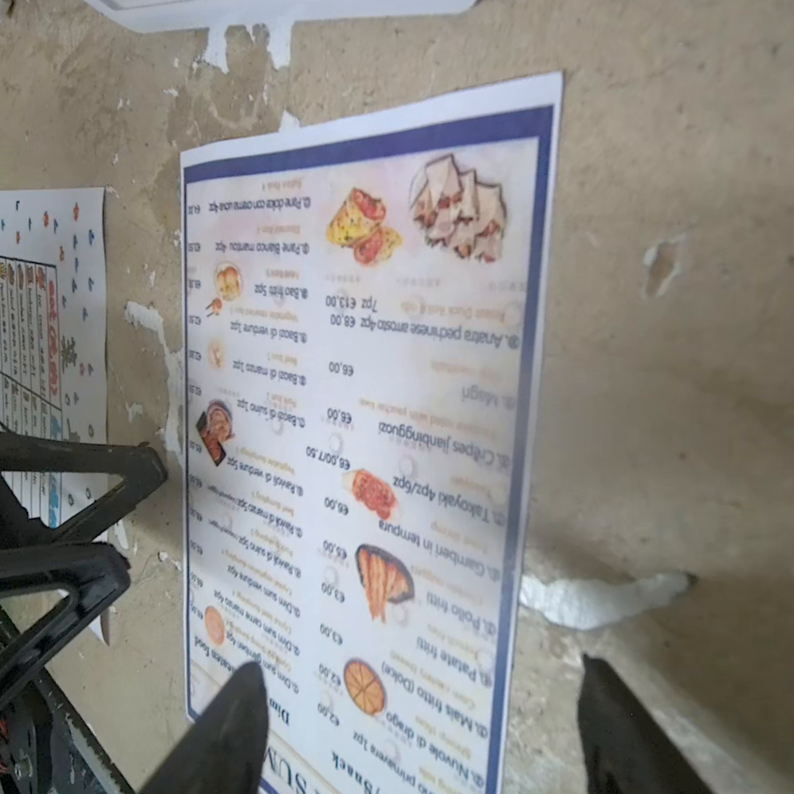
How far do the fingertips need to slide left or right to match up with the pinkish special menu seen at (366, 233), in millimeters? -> left 15
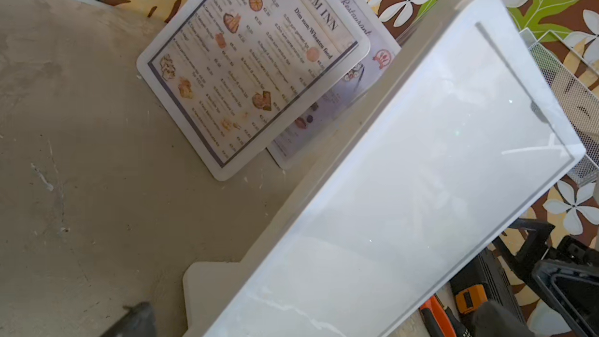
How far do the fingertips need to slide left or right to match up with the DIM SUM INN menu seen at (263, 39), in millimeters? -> left 60
